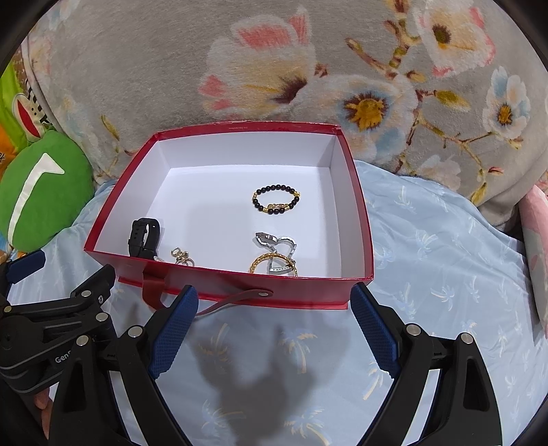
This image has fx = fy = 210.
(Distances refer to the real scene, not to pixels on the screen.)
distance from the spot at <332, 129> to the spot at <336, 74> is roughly 9.2 cm
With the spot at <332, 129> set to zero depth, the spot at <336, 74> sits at -6.7 cm.
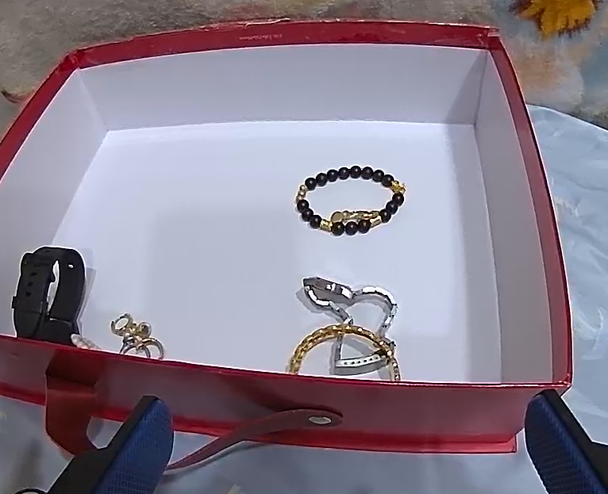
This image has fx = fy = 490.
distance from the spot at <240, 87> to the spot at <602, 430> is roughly 33.9 cm
